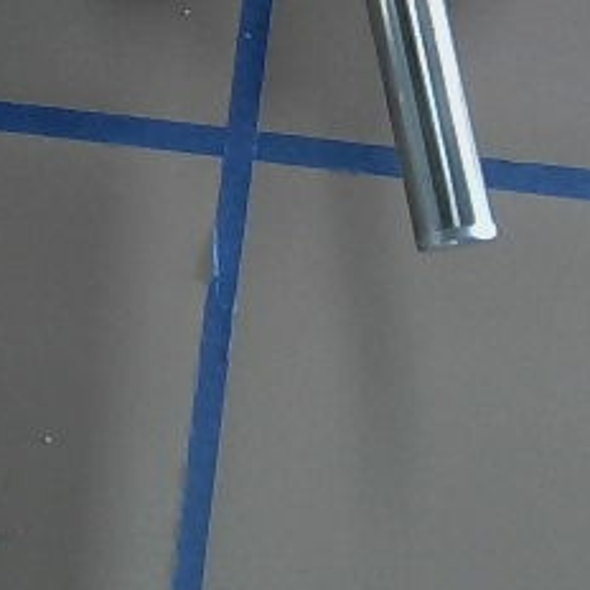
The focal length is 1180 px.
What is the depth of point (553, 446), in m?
0.378
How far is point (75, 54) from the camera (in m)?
0.388
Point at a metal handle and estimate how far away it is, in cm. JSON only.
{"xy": [420, 62], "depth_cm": 27.4}
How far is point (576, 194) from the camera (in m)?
0.378
